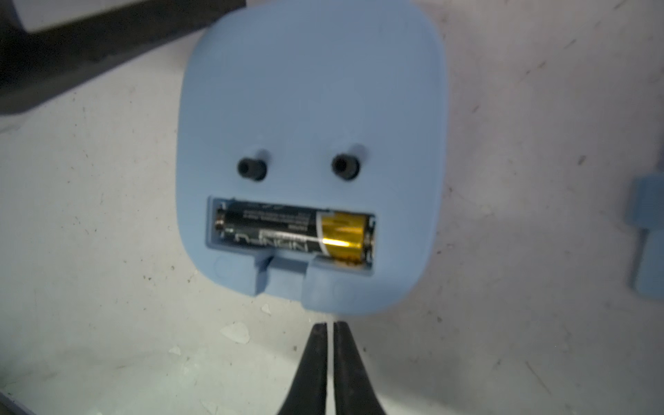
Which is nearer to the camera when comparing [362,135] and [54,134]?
[362,135]

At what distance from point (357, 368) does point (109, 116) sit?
7.58 inches

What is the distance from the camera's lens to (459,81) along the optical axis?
0.09 meters

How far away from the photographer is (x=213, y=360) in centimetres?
13.1

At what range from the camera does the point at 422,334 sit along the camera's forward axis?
0.327 feet

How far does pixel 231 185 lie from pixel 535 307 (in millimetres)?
120

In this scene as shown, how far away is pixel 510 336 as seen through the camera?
0.09m

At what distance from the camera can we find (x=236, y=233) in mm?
81

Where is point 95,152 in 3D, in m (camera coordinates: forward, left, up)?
(0.151, 0.151, 0.030)

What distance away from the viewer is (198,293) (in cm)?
13.2

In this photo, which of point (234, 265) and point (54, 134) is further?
point (54, 134)

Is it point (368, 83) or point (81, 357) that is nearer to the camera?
point (368, 83)

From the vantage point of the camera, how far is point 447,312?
3.81 inches

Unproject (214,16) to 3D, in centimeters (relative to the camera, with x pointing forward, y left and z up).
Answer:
(7.8, 3.8, 5.8)

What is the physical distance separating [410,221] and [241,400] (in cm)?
13.3

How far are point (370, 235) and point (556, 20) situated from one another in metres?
0.10

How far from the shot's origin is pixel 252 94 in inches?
2.95

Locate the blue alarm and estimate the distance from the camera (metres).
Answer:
(312, 107), 0.070 metres
